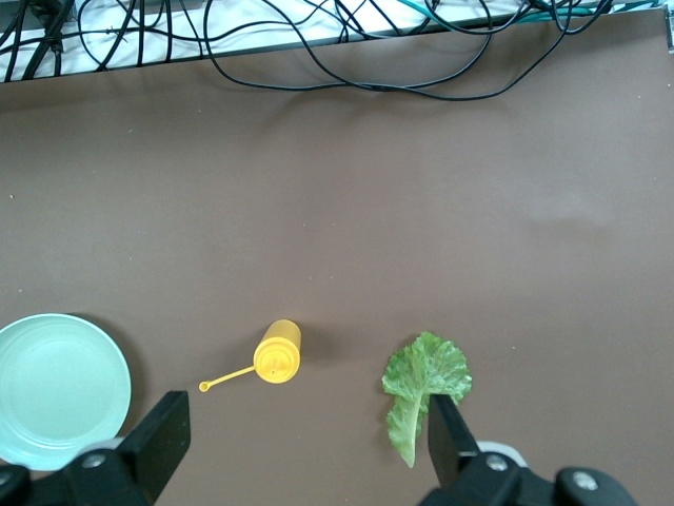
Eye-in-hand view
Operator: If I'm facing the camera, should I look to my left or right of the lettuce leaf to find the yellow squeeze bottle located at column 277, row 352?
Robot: Right
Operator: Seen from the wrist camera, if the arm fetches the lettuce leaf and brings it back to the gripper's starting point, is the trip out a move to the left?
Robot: No
